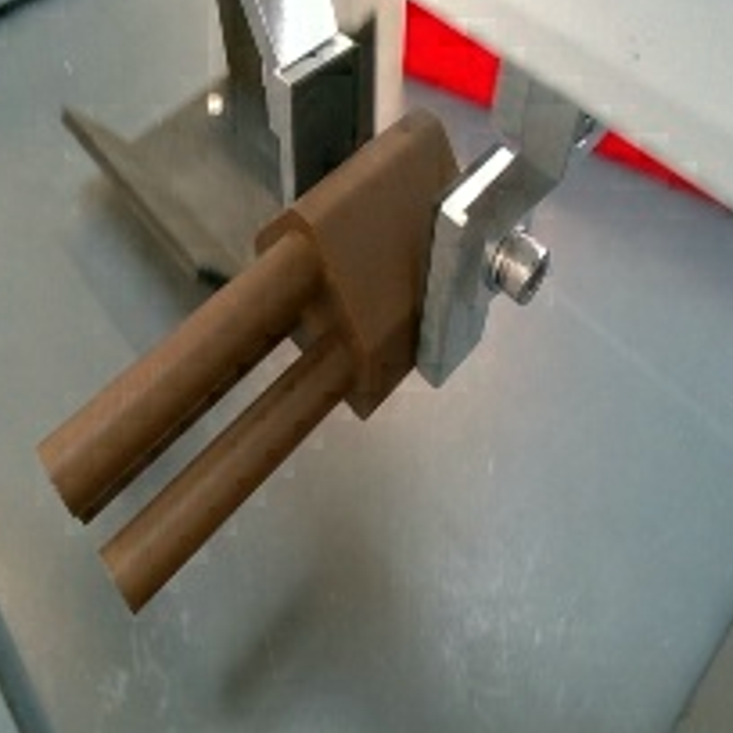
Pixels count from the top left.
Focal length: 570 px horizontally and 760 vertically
Which is more close to camera, the point at <404, 454> or the point at <670, 727>? Answer: The point at <404, 454> and the point at <670, 727> differ in depth, and the closer of them is the point at <670, 727>.
From where this photo was taken, how far away is the point at <641, 540>? Answer: The camera sees the point at <641, 540> at a depth of 8.4 inches.
Tell me how far into the scene the point at <195, 680> sits, measured from the camera. Answer: The z-distance from the camera to the point at <195, 680> is 7.4 inches.
does the point at <303, 317> exceed 9.2 inches in distance from the camera Answer: No.
closer to camera: the point at <371, 465> or the point at <616, 199>? Answer: The point at <371, 465> and the point at <616, 199> differ in depth, and the closer of them is the point at <371, 465>.
need distance the point at <404, 454> to the point at <371, 465> Answer: The point at <404, 454> and the point at <371, 465> are 0.5 inches apart.
